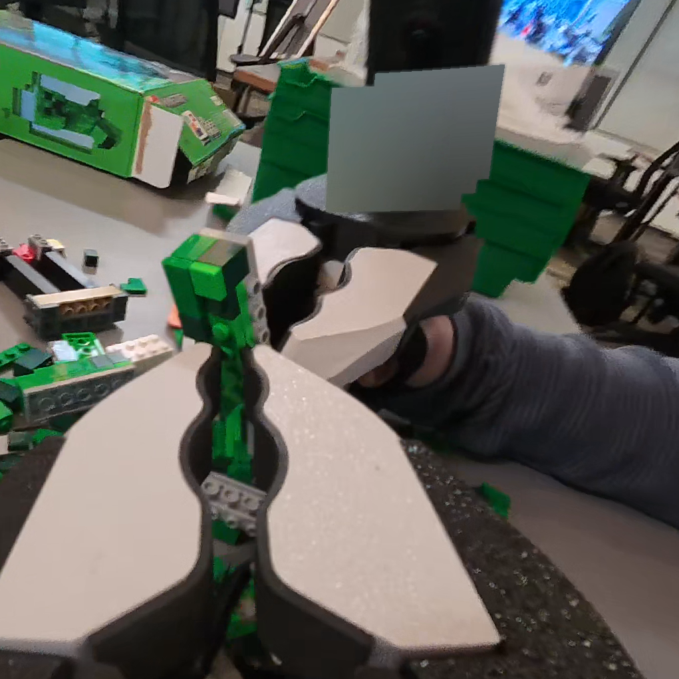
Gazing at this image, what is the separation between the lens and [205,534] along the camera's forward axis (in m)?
0.07

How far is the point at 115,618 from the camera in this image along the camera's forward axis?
5.8cm

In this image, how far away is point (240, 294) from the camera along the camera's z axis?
13.0cm

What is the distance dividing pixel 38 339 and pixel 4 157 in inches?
11.01

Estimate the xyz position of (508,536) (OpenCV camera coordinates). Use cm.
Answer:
(2.3, 2.9, 8.1)

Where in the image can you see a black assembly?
[50,282]

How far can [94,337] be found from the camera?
0.26 metres

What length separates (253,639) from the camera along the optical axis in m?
0.16

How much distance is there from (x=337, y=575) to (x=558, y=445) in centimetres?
27.1

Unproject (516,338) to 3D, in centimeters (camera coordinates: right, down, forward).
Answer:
(8.8, 0.2, 30.6)

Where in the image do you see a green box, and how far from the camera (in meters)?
(43, 96), 0.457 meters

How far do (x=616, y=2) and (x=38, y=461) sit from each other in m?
6.56

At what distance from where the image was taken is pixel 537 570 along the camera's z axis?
7.7 cm

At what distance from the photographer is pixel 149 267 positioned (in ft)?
1.19

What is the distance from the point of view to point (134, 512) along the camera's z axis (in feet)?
0.24
